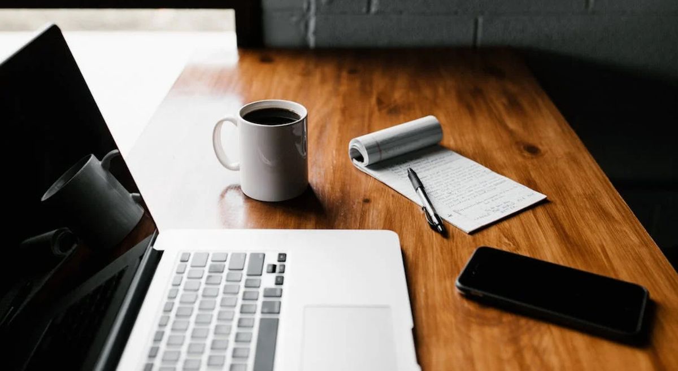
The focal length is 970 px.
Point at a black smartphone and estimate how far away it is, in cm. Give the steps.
Location: (555, 293)
Opposite edges: (463, 269), (643, 317)
Apparent size = sqrt((643 - 463)^2 + (317 - 269)^2) = 186 px
Physical size ≈ 15.9 cm
Depth = focal length * physical size / apparent size = 970 * 15.9 / 186 = 82.9 cm
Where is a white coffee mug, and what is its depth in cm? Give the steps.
Location: (268, 152)
Opposite edges: (250, 104), (285, 198)
Apparent size = sqrt((285 - 250)^2 + (198 - 104)^2) = 100 px
Physical size ≈ 10.0 cm
Depth = focal length * physical size / apparent size = 970 * 10.0 / 100 = 97.0 cm
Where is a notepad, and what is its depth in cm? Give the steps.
Location: (439, 174)
Opposite edges: (352, 139), (522, 209)
Apparent size = sqrt((522 - 352)^2 + (209 - 139)^2) = 184 px
Physical size ≈ 19.5 cm
Depth = focal length * physical size / apparent size = 970 * 19.5 / 184 = 102.8 cm
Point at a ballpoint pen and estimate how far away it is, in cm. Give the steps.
Location: (426, 203)
Opposite edges: (408, 167), (441, 234)
Apparent size = sqrt((441 - 408)^2 + (234 - 167)^2) = 75 px
Physical size ≈ 7.3 cm
Depth = focal length * physical size / apparent size = 970 * 7.3 / 75 = 94.4 cm
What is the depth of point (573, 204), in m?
0.975
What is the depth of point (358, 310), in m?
0.820
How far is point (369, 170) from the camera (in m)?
1.038
